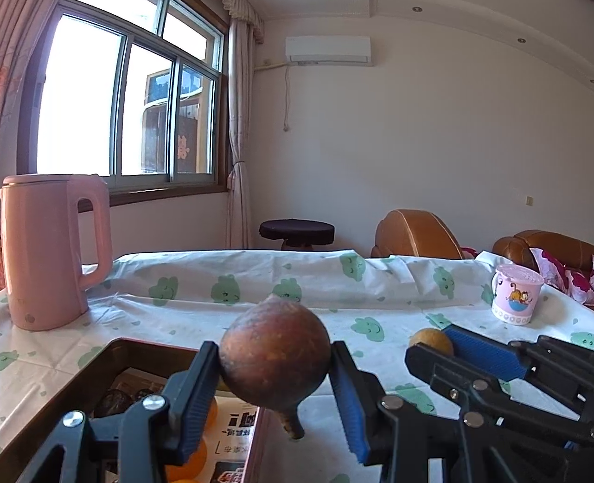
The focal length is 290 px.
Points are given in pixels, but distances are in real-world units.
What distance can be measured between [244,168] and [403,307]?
2.18m

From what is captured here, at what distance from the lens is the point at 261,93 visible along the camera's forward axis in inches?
97.34

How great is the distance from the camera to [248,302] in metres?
0.40

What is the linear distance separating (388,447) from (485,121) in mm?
2981

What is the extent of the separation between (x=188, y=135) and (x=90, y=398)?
2081 mm

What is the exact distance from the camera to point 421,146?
90.36 inches

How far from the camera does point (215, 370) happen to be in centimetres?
9.7

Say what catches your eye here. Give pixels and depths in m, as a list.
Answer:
- dark stool (296,233): 2.103 m
- pink cartoon cup (516,293): 0.364 m
- pink kettle (49,250): 0.270 m
- open pink box (49,404): 0.113 m

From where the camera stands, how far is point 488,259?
536mm

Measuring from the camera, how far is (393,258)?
505 mm

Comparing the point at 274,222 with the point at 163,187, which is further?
the point at 274,222

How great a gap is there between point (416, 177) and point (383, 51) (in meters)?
1.27

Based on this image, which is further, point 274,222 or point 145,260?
point 274,222

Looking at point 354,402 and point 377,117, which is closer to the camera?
point 354,402

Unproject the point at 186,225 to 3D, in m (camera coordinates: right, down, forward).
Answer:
(-0.744, -0.119, 1.824)

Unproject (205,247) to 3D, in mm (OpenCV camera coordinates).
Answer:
(-703, 42, 2101)

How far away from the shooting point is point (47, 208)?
26.0cm

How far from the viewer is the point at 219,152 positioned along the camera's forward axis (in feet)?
7.43
